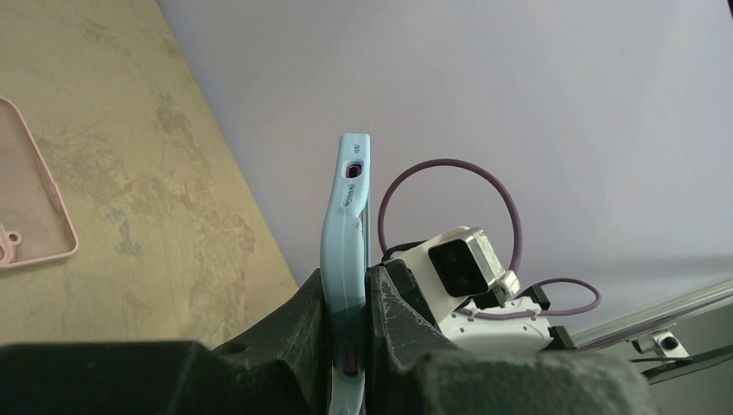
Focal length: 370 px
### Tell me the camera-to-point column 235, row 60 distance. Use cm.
Roughly 72.8 centimeters.

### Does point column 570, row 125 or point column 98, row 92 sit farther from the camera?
Point column 570, row 125.

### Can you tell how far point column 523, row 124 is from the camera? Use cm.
Roughly 70.7 centimeters.

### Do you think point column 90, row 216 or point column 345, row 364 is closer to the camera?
Point column 345, row 364.

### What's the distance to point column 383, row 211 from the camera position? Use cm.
Roughly 74.3 centimeters.

